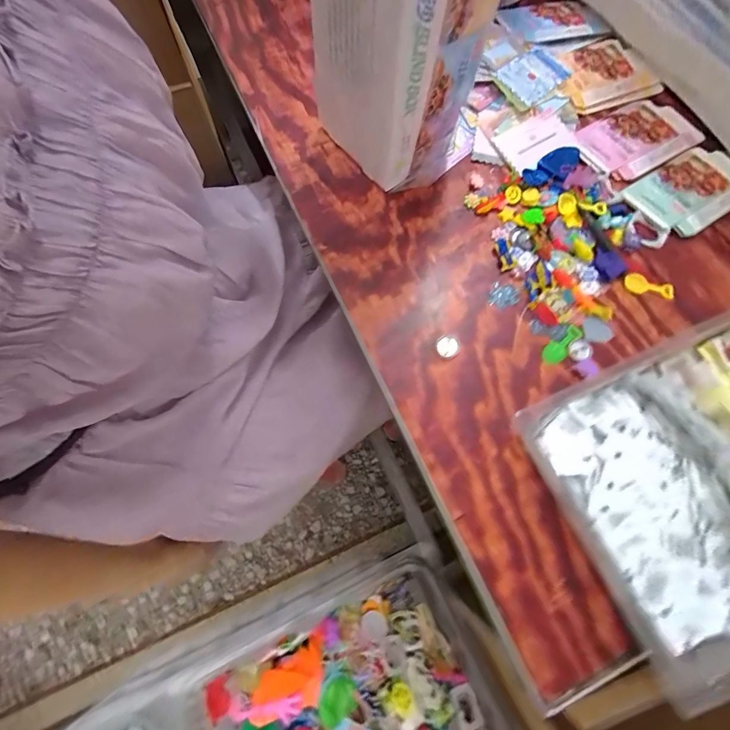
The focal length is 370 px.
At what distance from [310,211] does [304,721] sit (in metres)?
0.61

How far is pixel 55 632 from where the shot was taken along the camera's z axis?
2.651 feet

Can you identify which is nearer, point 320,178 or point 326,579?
point 320,178

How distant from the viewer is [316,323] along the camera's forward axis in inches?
16.98

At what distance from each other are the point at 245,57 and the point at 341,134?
0.20m

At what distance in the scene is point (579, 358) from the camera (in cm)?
35.9

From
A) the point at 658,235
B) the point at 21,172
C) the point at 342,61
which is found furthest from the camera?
the point at 658,235

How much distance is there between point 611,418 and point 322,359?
280 millimetres

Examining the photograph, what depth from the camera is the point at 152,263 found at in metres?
0.20

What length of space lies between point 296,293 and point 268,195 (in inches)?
5.77

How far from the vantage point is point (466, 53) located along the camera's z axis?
12.46 inches

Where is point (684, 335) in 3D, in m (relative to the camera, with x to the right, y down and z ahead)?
(0.318, -0.029, 0.370)

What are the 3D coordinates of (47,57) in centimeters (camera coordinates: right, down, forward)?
(-14.5, -14.1, 17.0)

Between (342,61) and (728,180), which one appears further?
(728,180)

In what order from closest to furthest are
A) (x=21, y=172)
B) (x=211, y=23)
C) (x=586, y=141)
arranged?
(x=21, y=172) → (x=586, y=141) → (x=211, y=23)

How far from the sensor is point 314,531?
88.3 centimetres

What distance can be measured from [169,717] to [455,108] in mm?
828

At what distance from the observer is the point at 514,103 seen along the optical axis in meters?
0.45

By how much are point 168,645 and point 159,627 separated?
2.61 inches

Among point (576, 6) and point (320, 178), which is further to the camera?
point (576, 6)

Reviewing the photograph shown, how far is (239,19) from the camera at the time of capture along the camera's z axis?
511 mm

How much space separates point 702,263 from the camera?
0.40m

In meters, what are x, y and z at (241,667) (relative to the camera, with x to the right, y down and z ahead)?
(-0.157, 0.386, 0.475)
